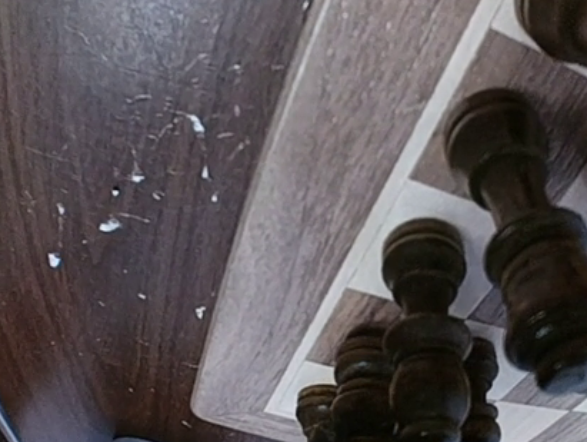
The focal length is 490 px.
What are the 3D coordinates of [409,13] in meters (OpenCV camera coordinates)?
(0.017, -0.031, 0.066)

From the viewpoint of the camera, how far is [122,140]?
117 mm

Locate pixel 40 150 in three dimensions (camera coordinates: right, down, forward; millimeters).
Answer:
(-71, -18, 123)

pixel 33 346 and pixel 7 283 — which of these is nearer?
pixel 7 283

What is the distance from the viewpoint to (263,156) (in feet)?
0.287

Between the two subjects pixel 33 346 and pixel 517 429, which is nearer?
pixel 517 429

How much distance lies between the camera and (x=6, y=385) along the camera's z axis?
23.0 cm

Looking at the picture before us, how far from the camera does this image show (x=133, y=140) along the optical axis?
0.383ft

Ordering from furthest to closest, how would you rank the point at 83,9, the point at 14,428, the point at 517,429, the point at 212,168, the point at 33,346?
1. the point at 14,428
2. the point at 33,346
3. the point at 517,429
4. the point at 212,168
5. the point at 83,9

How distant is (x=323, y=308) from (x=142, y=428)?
17.0cm

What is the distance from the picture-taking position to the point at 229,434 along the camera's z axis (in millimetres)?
214

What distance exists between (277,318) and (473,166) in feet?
0.208

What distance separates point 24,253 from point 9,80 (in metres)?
0.066

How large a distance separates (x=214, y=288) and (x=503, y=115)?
0.104 metres

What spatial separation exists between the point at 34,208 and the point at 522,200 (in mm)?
136

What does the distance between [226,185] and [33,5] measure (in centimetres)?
6.6

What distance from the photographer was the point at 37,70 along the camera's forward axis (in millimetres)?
107

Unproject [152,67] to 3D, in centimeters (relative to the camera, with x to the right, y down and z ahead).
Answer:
(-3.3, -3.4, 10.4)

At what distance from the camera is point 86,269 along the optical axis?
15.1cm

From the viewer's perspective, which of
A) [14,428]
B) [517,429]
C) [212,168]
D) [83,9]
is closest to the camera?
[83,9]

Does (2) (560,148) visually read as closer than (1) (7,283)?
Yes

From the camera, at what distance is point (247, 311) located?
11.3cm

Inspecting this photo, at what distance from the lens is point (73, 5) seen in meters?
0.095
